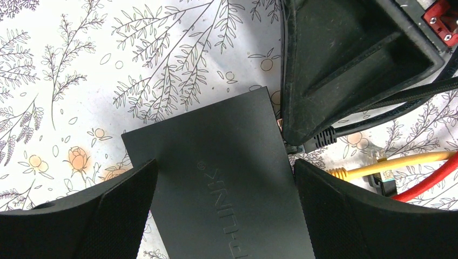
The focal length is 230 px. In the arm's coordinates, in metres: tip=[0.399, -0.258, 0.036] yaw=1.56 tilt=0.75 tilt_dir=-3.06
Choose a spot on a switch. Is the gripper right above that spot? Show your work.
Switch: at (227, 183)
Going straight down, the gripper lands at: (226, 161)
Error right in the image ≈ 0.000 m
Error up in the image ≈ -0.015 m
Image right, in the arm's axes = (cos(yaw), sin(yaw)) = (cos(1.56), sin(1.56)) = (0.011, 1.000)
Image up, in the arm's axes = (-sin(yaw), cos(yaw)) = (-1.000, 0.011)
Move = error right × image right + error up × image up = 0.000 × (0.011, 1.000) + (-0.015) × (-1.000, 0.011) = (0.015, 0.000) m
Goal = tip + move = (0.399, -0.258) + (0.015, 0.000) = (0.414, -0.258) m
Length of the move = √(0.015² + 0.000²) = 0.015 m
Lined up (within 0.02 m)? 0.015 < 0.02, so yes
